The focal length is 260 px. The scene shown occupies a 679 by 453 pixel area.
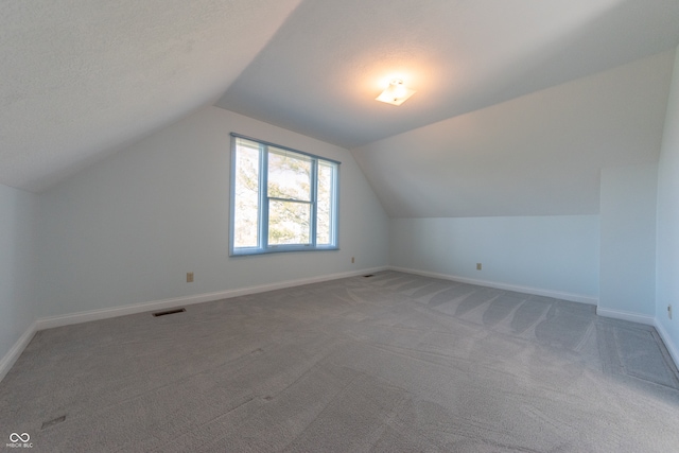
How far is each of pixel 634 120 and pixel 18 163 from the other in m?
4.77

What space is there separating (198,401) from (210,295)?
197 centimetres

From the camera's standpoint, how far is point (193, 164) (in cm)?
304

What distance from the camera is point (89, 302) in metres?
2.43

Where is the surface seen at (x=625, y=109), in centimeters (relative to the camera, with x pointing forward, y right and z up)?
(241, 269, 110)

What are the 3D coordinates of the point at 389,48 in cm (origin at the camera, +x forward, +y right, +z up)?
(200, 39, 139)

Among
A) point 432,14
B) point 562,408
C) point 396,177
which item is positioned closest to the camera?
point 562,408

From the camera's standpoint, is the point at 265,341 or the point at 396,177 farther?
the point at 396,177

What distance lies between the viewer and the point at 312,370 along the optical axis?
1.66 meters

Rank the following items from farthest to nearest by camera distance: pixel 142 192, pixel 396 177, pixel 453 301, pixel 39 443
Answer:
pixel 396 177 → pixel 453 301 → pixel 142 192 → pixel 39 443

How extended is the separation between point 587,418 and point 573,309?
237 cm

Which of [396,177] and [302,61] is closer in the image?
[302,61]

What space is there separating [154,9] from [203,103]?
2066 millimetres

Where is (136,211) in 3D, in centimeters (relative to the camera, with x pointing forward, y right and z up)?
(268, -213, 16)

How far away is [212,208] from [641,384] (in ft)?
13.1

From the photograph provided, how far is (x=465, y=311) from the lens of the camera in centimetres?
293

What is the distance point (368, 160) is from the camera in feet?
15.6

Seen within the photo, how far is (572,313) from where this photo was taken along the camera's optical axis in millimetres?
2910

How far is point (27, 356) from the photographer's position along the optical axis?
1.75 m

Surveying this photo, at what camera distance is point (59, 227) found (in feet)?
7.59

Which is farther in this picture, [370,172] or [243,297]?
[370,172]

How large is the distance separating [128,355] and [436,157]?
13.5 feet

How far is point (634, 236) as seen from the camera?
266cm
